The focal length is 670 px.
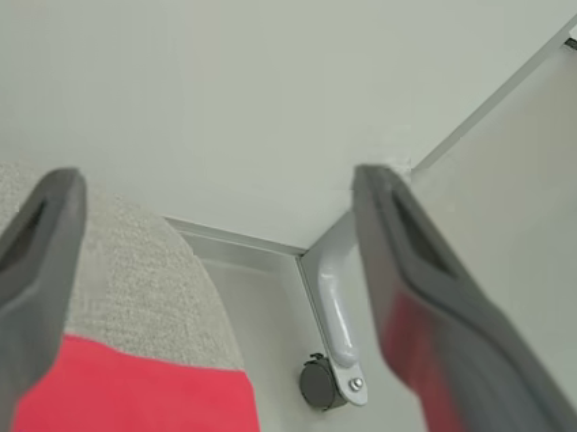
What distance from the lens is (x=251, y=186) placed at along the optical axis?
0.756m

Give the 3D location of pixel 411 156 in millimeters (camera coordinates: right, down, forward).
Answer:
(139, -69, 790)

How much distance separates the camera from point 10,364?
0.079m

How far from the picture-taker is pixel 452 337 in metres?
0.083

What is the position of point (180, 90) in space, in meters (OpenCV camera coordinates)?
(-0.100, -0.117, 0.617)

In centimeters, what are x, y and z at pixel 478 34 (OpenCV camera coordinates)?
(18.2, -17.5, 66.2)

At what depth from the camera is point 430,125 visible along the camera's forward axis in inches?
29.58

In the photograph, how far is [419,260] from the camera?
0.305 feet

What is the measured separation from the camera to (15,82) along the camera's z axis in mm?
561

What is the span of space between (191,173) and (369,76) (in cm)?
20.9

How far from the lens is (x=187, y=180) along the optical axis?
72.1cm

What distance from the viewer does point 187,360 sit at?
292 millimetres

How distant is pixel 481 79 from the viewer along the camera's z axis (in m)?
0.714
